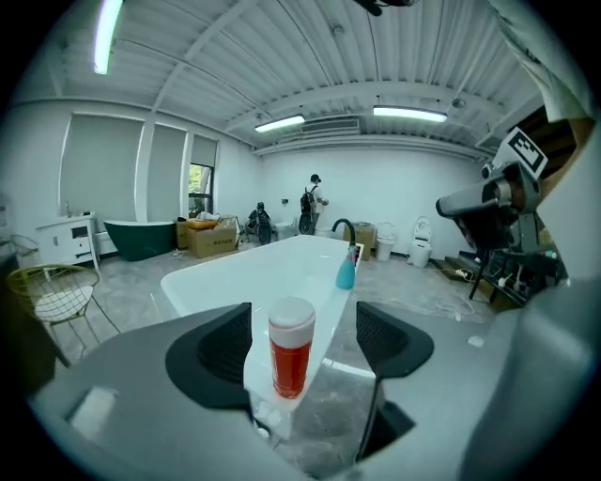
Tell me the distance from the camera to the spot at pixel (x=173, y=245). Answer in meters.
2.01 meters
From the camera's viewpoint, is the spot at pixel (x=349, y=122) closer in than the spot at pixel (x=275, y=135)?
yes
Tell me the distance from the viewpoint to the spot at pixel (x=330, y=211). Answer in meters.
3.35 meters
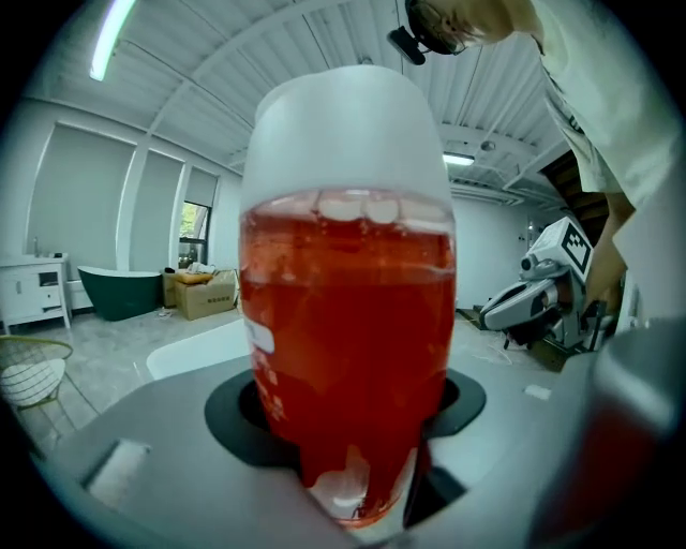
Tell me the distance from the camera to the spot at pixel (x=240, y=136). Answer in meters.
1.86 meters
From the camera's viewpoint, is the spot at pixel (x=482, y=174) closer in than the spot at pixel (x=238, y=318)?
no
Tell me the distance from the viewpoint to the spot at pixel (x=477, y=245). Answer in meters.
2.97 meters
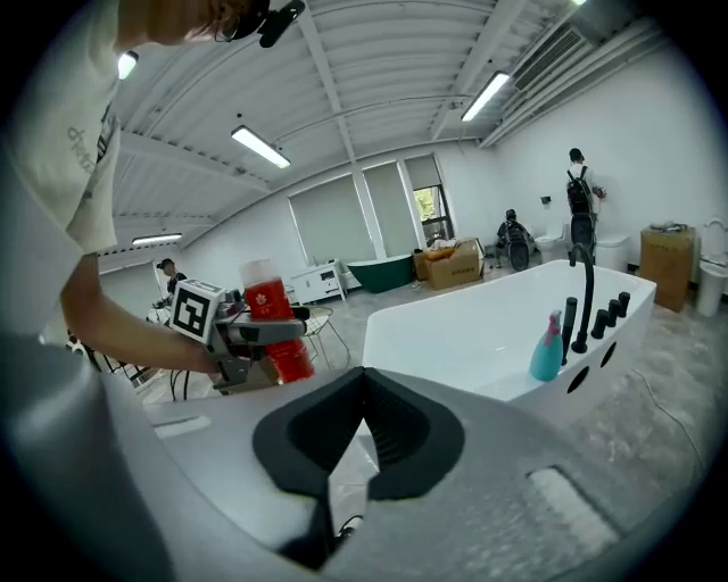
Tell me the distance from the camera to the spot at pixel (x=520, y=267). Answer in meters.
2.05 meters
From the camera's viewpoint, is the spot at pixel (x=360, y=280) closer in than the spot at pixel (x=470, y=239)?
no
Tell me the distance from the viewpoint to the spot at pixel (x=428, y=288). Answer in meters.
2.64 meters
